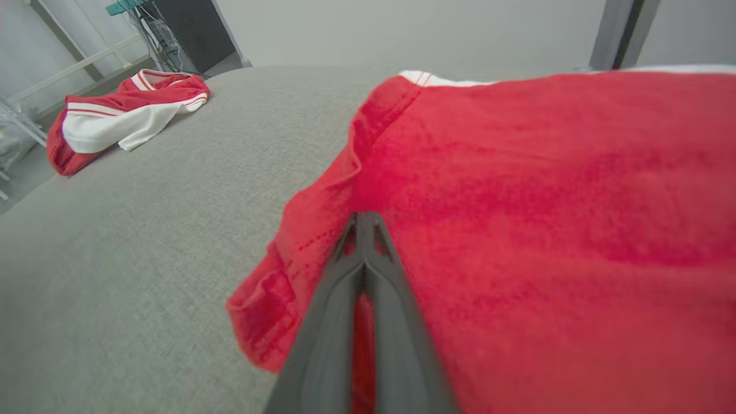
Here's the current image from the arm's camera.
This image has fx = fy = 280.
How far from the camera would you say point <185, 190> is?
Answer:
215 mm
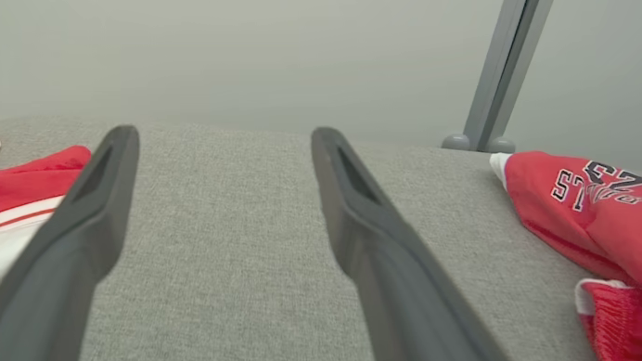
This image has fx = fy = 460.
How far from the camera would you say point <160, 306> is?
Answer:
242 mm
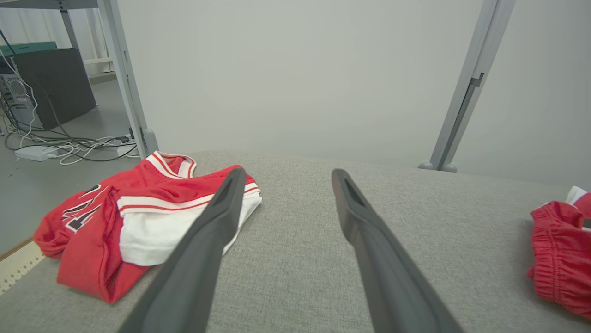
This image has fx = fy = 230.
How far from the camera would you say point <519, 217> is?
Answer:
276 mm
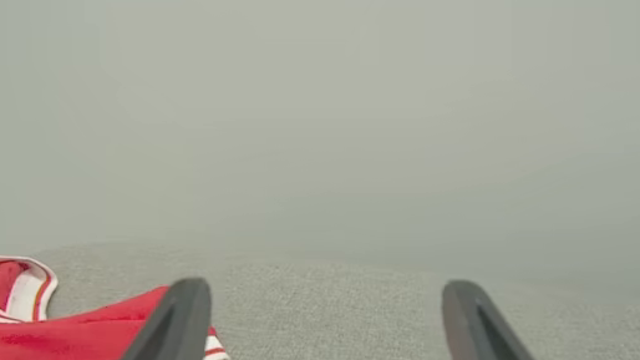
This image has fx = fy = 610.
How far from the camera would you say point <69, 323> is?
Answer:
291 mm
